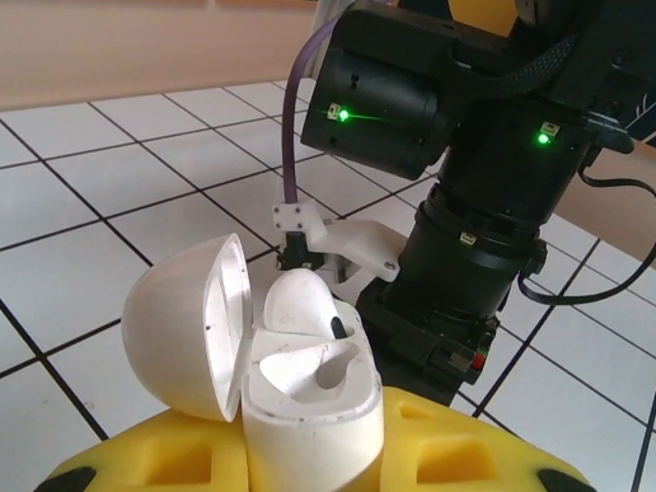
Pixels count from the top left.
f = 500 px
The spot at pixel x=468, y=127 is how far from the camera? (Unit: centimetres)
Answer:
23 cm.
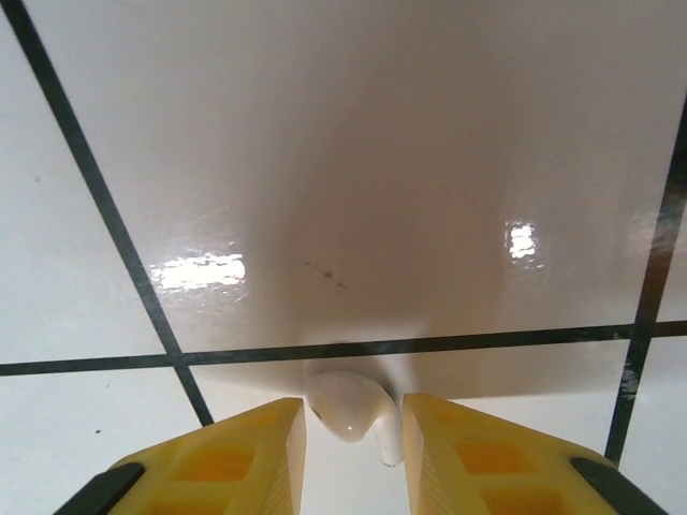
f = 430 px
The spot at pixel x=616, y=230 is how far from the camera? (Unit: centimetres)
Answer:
7 cm.
